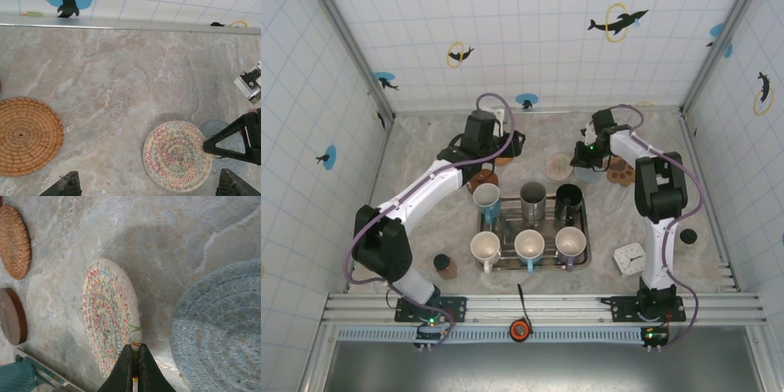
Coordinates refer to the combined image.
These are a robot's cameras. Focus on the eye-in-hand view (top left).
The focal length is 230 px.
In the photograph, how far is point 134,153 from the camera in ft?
1.12

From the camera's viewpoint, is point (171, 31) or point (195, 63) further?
point (171, 31)

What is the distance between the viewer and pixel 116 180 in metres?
0.31

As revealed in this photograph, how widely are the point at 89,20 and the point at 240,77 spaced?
1.039 ft

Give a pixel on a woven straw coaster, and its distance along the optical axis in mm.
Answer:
(16, 136), 303 mm

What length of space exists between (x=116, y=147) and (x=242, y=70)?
1.201 ft

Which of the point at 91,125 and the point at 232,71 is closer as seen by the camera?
the point at 91,125

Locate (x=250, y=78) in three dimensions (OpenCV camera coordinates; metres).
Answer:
(0.162, -0.027, 0.296)

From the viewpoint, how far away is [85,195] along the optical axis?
0.29 metres

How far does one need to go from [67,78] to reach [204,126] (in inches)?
9.81

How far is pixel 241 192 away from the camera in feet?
0.22

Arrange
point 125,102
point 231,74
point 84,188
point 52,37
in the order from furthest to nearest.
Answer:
point 231,74
point 52,37
point 125,102
point 84,188

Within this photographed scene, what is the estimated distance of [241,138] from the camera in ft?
1.33

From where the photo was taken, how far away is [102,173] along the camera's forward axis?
1.029ft

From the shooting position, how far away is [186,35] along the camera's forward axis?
51.9 centimetres

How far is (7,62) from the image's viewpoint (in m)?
0.36

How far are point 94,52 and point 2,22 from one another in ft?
0.53

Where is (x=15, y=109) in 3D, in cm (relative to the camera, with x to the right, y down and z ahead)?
(-15.7, 1.6, 31.9)
